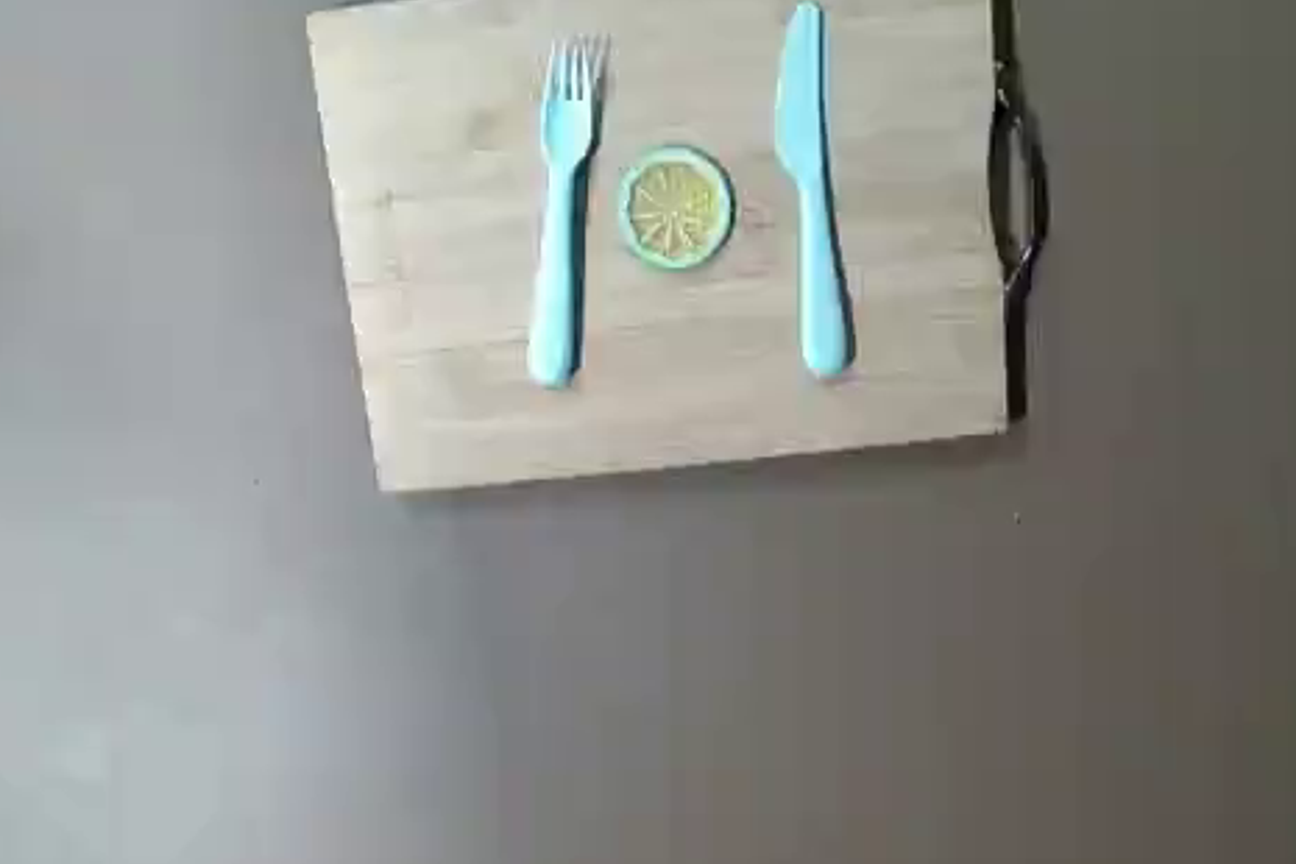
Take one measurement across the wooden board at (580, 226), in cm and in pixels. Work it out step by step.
Actual size ≈ 32.7 cm
Edges: (343, 256), (984, 176)
Apparent size = √((984 - 343)² + (256 - 176)²) = 646 px
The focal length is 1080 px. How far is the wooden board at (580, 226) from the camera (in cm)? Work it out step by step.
Depth = focal length · actual size / apparent size = 1080 · 32.7 / 646 = 54.7 cm
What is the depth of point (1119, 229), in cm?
53.5
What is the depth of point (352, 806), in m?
0.639
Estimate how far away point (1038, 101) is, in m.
0.525
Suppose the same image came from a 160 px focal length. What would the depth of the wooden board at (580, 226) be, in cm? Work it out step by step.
Depth = focal length · actual size / apparent size = 160 · 32.7 / 646 = 8.1 cm
